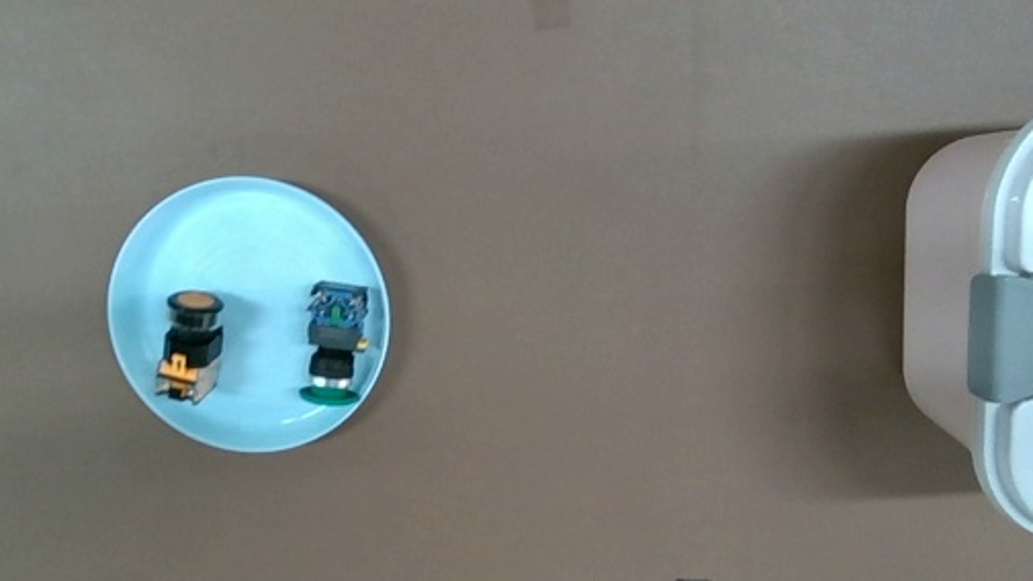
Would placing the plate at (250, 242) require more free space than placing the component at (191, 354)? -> yes
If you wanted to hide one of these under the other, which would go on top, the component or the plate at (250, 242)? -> the plate
